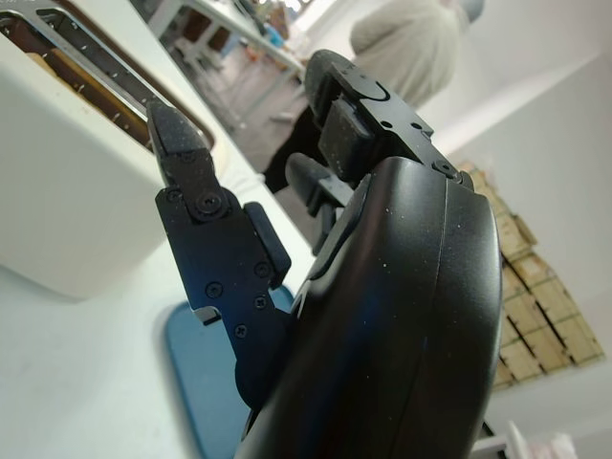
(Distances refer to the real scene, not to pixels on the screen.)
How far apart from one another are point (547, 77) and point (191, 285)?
3345 millimetres

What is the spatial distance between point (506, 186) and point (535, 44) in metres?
1.260

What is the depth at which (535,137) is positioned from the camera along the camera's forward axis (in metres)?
2.382

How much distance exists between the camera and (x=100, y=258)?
211mm

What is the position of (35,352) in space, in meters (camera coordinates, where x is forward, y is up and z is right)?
(0.200, -0.090, -0.186)

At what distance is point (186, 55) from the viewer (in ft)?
10.017

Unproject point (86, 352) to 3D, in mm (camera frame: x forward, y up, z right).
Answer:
(225, -100, -167)

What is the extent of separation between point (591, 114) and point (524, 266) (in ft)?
4.347

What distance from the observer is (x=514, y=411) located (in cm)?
291.9

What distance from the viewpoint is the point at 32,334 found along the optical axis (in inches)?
8.06

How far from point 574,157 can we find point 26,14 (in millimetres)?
3258

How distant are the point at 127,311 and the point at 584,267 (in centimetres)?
340.6

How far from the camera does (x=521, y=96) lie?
243.5 cm

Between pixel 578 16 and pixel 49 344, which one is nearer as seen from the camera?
pixel 49 344

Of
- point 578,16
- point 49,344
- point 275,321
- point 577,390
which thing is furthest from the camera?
point 577,390

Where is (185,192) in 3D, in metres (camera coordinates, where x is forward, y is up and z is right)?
(0.081, 0.009, -0.031)

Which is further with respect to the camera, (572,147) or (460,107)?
(460,107)

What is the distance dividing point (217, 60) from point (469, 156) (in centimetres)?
282.0

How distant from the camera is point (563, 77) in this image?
2.215 m

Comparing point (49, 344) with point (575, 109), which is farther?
point (575, 109)

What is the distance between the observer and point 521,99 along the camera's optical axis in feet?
7.878

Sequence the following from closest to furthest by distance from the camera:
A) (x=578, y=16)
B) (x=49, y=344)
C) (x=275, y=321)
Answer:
(x=275, y=321) < (x=49, y=344) < (x=578, y=16)

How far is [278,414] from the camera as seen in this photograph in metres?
0.057
